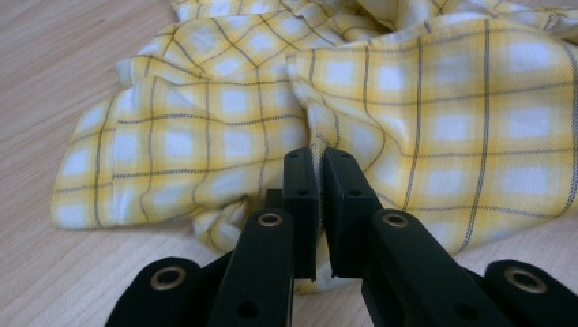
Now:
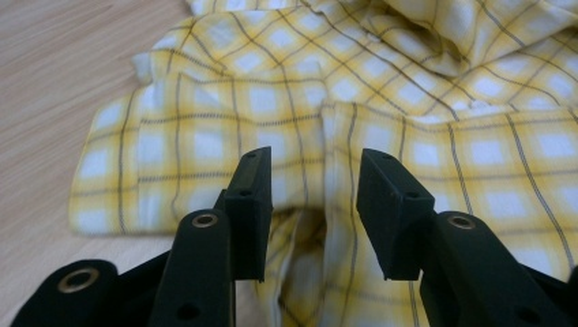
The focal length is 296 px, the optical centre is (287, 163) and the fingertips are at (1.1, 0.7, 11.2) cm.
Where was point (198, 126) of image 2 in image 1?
[170, 125]
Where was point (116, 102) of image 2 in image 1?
[99, 105]
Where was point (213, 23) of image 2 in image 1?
[195, 29]
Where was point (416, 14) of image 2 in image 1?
[381, 12]
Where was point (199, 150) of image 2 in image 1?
[170, 148]
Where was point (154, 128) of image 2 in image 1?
[129, 128]
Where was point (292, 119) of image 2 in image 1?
[260, 119]
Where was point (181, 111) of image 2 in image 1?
[155, 111]
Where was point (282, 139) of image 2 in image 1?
[249, 138]
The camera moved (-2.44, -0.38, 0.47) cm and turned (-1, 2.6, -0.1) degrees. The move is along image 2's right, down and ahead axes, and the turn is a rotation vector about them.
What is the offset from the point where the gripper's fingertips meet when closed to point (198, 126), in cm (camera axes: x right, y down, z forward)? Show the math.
In image 1: (170, 125)
Lens distortion: small
Without the rotation = (170, 125) rotated by (1, -2.6, 0.1) degrees = (154, 119)
Shift in x = 154 − 198 = -44 px
Pixels from centre = 154 − 287 = -133 px
Depth = (focal length × move right − pixels from centre × move ahead) ÷ shift = (296 × (-2.44) − (-133) × 0.47) ÷ (-44) = (-722.24 − (-62.51)) ÷ (-44) = -659.73 ÷ (-44) = 15.0 cm
Right of the camera = (x − centre x) × depth ÷ focal length = (198 − 287) × 15.0 ÷ 296 = -4.5 cm
Down from the camera = (y − centre y) × depth ÷ focal length = (126 − 163) × 15.0 ÷ 296 = -1.9 cm
Offset = (right, down, depth) − fingertips = (-4.5, -1.9, 15.0) − (1.1, 0.7, 11.2) = (-5.6, -2.6, 3.8) cm
Would the fingertips close on that exact spot? no
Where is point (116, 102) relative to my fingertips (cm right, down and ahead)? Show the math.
In image 1: (99, 105)
Lens distortion: small
Without the rotation = (99, 105) rotated by (1, -2.6, 0.1) degrees = (79, 97)
Shift in x = 79 − 116 = -37 px
Pixels from centre = 79 − 287 = -208 px
Depth = (focal length × move right − pixels from centre × move ahead) ÷ shift = (296 × (-2.44) − (-208) × 0.47) ÷ (-37) = (-722.24 − (-97.76)) ÷ (-37) = -624.48 ÷ (-37) = 16.9 cm
Right of the camera = (x − centre x) × depth ÷ focal length = (116 − 287) × 16.9 ÷ 296 = -9.8 cm
Down from the camera = (y − centre y) × depth ÷ focal length = (102 − 163) × 16.9 ÷ 296 = -3.5 cm
Offset = (right, down, depth) − fingertips = (-9.8, -3.5, 16.9) − (1.1, 0.7, 11.2) = (-10.9, -4.2, 5.7) cm
Would the fingertips close on that exact spot? no
